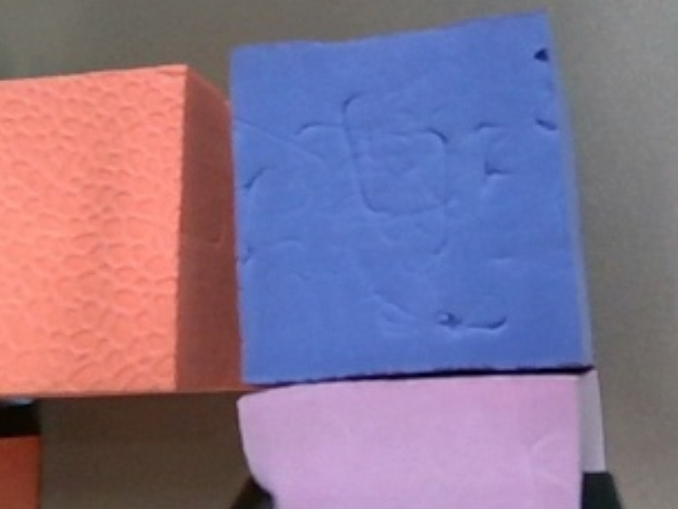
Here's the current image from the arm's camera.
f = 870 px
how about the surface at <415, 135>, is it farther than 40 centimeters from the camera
nope
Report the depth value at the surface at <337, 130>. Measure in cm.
It's 15.4 centimeters away.
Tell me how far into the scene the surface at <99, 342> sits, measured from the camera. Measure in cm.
Estimated at 16.0 centimeters.
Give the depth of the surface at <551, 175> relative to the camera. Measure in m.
The depth is 0.142 meters.
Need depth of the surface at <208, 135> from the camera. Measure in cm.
Maybe 16.8 centimeters.
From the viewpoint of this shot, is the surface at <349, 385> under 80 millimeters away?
nope
